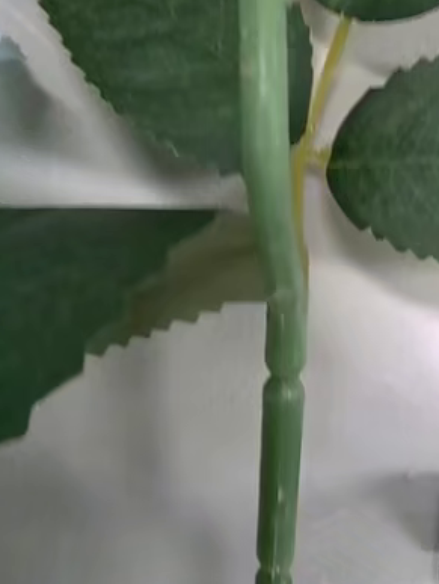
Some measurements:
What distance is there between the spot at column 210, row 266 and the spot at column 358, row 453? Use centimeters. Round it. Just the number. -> 4
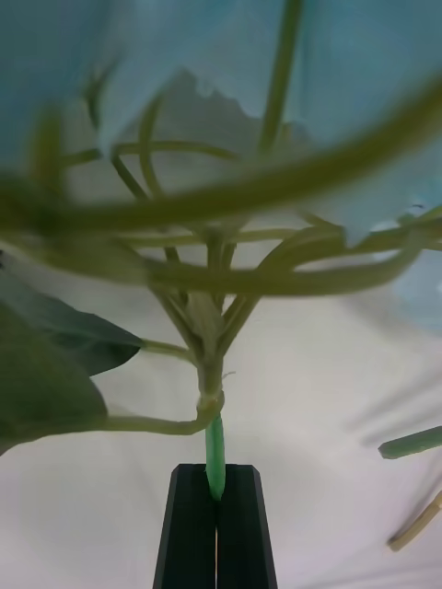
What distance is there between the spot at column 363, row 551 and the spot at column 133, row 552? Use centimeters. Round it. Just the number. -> 11
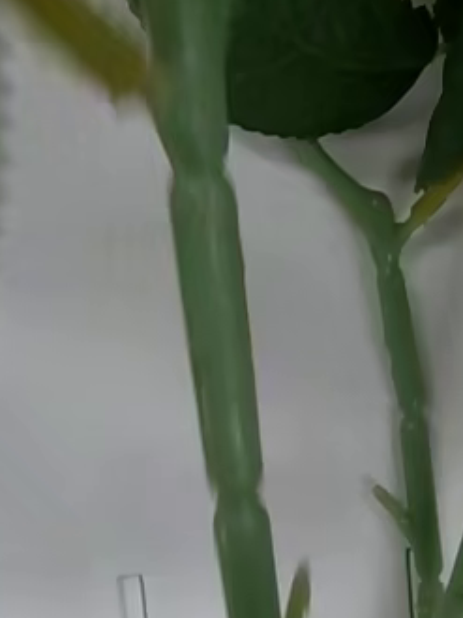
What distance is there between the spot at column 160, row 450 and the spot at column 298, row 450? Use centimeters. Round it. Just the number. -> 3
